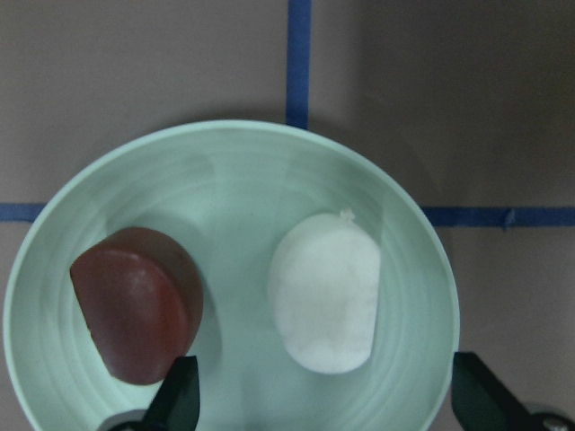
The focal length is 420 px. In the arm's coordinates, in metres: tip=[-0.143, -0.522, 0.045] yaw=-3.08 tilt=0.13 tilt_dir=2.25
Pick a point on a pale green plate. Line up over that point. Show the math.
Pale green plate: pixel (225, 186)
Spot straight below the gripper: (317, 347)
Gap right in the image ≈ -0.037 m
Gap up in the image ≈ 0.064 m
Image right, in the arm's axes = (cos(yaw), sin(yaw)) = (cos(-3.08), sin(-3.08)) = (-0.998, -0.062)
Image up, in the arm's axes = (-sin(yaw), cos(yaw)) = (0.062, -0.998)
Move = gap right · image right + gap up · image up = -0.037 · (-0.998, -0.062) + 0.064 · (0.062, -0.998) = (0.041, -0.062) m
Target = tip + move = (-0.143, -0.522) + (0.041, -0.062) = (-0.102, -0.584) m
Length of the move = √(0.041² + (-0.062)²) = 0.074 m
Already lined up (within 0.02 m)? 0.074 ≥ 0.02, so no
